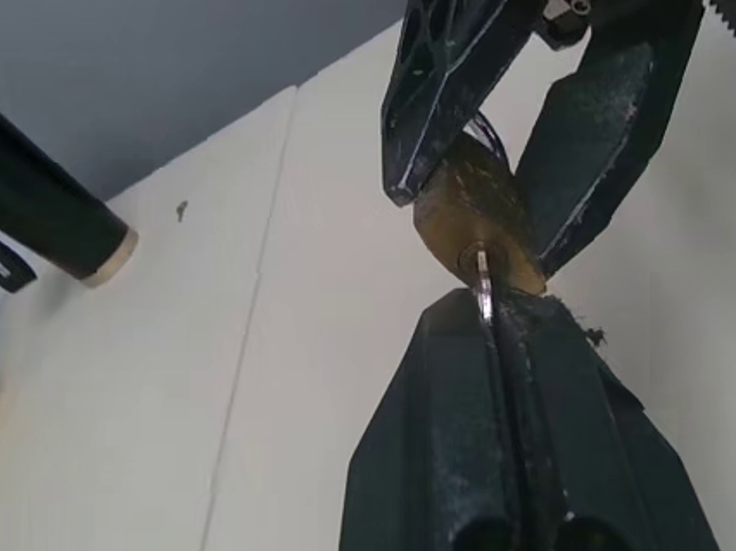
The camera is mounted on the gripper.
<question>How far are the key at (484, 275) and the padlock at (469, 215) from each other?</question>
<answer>1cm</answer>
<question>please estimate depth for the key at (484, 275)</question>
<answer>10cm</answer>
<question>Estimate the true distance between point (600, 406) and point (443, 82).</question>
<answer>5cm</answer>
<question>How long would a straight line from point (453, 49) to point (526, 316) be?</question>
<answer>4cm</answer>
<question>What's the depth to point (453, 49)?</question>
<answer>10cm</answer>
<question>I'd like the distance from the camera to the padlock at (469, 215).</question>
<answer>10cm</answer>
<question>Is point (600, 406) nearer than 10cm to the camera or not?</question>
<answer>yes</answer>
